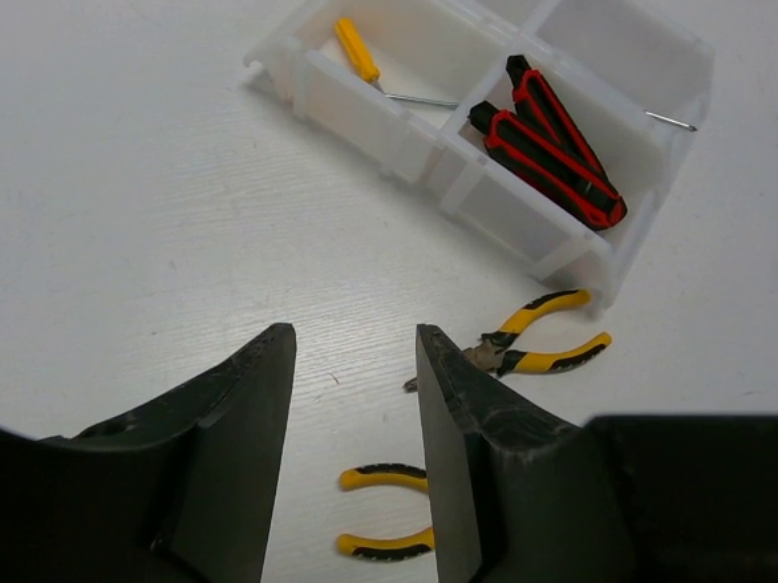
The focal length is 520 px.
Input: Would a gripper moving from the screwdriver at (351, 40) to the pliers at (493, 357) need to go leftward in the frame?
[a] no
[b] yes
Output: [a]
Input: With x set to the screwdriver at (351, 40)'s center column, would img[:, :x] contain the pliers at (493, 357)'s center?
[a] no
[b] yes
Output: [a]
